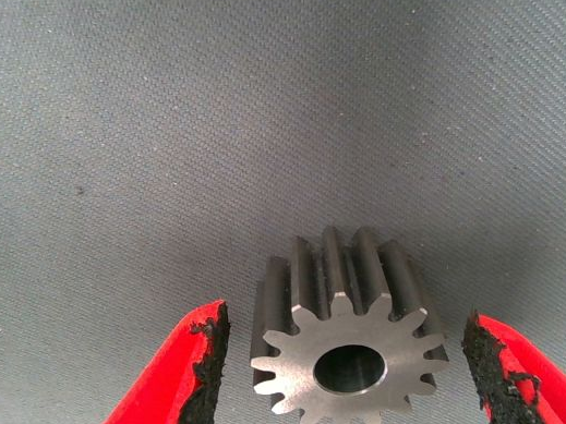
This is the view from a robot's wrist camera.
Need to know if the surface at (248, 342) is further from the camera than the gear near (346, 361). Yes.
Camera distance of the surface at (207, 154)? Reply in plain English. About 9.3 centimeters from the camera.
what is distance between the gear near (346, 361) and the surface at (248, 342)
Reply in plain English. 3.6 centimeters or so.
